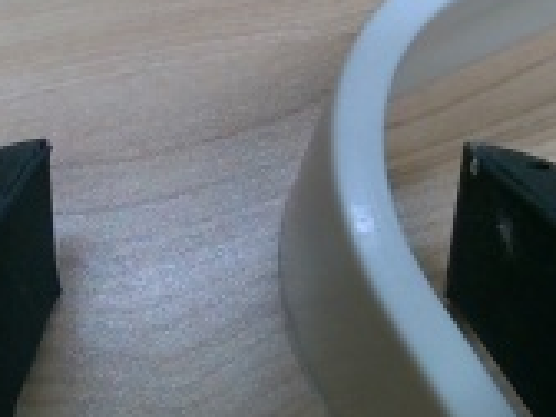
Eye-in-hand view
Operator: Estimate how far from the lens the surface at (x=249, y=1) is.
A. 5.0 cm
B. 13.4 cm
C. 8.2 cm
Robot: B.
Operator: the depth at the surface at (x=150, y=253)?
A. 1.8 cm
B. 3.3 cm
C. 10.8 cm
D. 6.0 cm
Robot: C.
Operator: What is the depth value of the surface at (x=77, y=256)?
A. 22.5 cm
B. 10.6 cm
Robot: B.
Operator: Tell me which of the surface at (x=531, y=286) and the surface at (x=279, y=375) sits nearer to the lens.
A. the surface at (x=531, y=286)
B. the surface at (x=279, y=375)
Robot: A.
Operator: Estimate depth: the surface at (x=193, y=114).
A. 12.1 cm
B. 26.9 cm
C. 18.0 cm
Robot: A.
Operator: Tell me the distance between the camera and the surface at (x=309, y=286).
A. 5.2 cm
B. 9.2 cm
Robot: B.
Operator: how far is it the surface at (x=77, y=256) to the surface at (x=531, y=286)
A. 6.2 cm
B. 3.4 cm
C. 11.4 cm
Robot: A.
